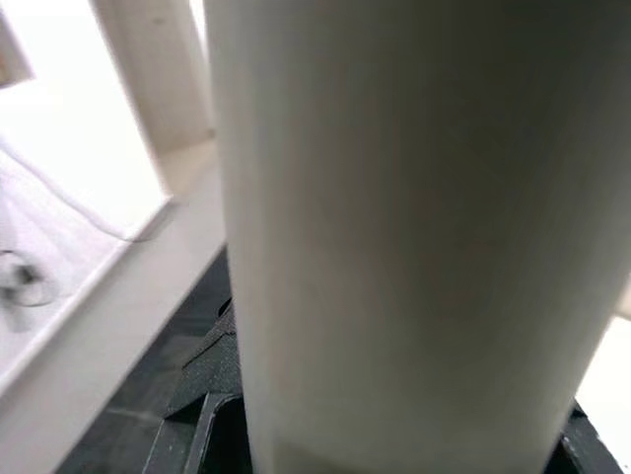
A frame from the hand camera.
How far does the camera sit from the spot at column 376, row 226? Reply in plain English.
Maybe 4.2 centimeters.
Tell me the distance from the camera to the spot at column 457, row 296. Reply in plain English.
4.5 centimeters, roughly.
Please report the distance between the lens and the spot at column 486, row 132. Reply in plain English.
3.7 centimeters from the camera.
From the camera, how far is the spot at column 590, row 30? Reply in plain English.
Around 3.5 centimeters.
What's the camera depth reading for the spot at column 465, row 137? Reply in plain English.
Its depth is about 3.8 centimeters.
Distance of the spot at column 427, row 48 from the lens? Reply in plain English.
3.5 centimeters.
